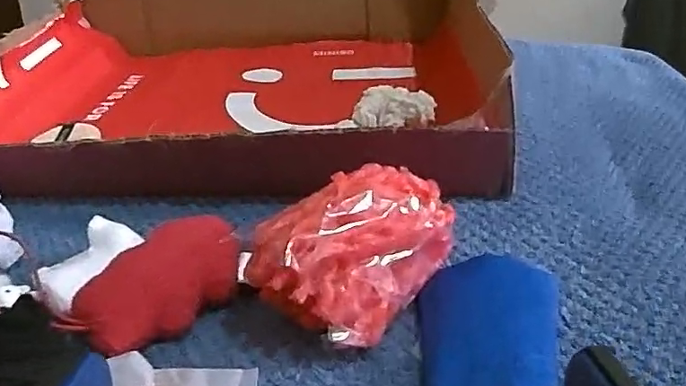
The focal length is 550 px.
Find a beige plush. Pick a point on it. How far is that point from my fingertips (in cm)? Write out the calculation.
Where the fingertips would meet: at (339, 344), depth ≈ 12.9 cm
Beige plush: at (395, 107), depth ≈ 29.5 cm
Forward = object depth − fingertip depth = 29.5 − 12.9 = 16.6 cm
Right of the fingertips ≈ 3.2 cm
Down from the fingertips ≈ -8.3 cm
Distance = √(forward² + right² + down²) = √(16.6² + 3.2² + (-8.3)²) = 18.8 cm
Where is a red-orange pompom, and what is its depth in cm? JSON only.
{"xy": [353, 249], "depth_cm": 17.2}
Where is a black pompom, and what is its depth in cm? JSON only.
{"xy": [25, 352], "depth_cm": 15.7}
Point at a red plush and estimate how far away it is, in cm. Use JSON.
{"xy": [160, 289], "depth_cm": 18.9}
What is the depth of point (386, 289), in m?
0.18
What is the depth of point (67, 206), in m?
0.28
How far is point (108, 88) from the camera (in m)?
0.43
